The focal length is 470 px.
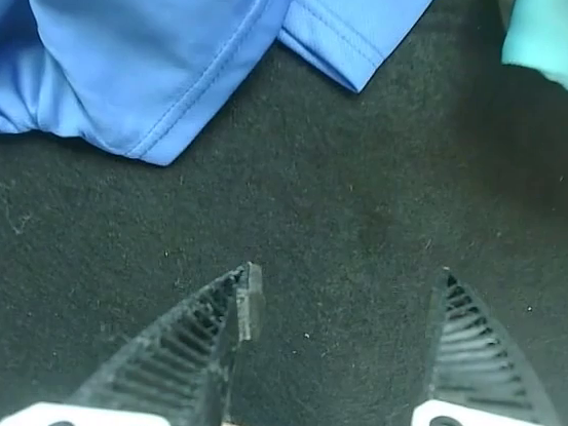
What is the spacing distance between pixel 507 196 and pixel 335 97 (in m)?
0.091

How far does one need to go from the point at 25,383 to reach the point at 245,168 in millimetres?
152

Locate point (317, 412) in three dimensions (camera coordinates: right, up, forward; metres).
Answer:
(0.017, -0.098, 0.233)

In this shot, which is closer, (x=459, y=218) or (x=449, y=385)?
(x=449, y=385)

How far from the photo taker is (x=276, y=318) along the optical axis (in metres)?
0.225

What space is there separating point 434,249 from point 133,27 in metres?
0.163

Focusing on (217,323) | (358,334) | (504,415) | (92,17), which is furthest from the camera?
(358,334)

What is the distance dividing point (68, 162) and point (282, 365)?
14.0 cm

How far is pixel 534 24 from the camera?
0.153 meters

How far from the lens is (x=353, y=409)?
23.2 centimetres

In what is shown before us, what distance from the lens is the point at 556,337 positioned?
0.748ft

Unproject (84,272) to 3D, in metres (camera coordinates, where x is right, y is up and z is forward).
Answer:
(-0.095, -0.028, 0.221)

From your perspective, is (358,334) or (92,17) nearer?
(92,17)

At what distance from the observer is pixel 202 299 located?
0.114m

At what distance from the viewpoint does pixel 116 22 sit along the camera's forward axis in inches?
7.09

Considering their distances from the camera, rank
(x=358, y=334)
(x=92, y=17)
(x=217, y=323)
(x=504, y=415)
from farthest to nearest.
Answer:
1. (x=358, y=334)
2. (x=92, y=17)
3. (x=217, y=323)
4. (x=504, y=415)

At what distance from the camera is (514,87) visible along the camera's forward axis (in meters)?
0.210

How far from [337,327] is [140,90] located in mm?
141

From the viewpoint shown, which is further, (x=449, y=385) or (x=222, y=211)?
(x=222, y=211)

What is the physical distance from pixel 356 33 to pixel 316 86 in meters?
0.028

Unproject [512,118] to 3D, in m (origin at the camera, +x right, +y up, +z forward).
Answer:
(0.102, 0.042, 0.212)

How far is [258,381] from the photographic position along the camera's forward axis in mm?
230

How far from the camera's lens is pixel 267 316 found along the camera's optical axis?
0.225 meters
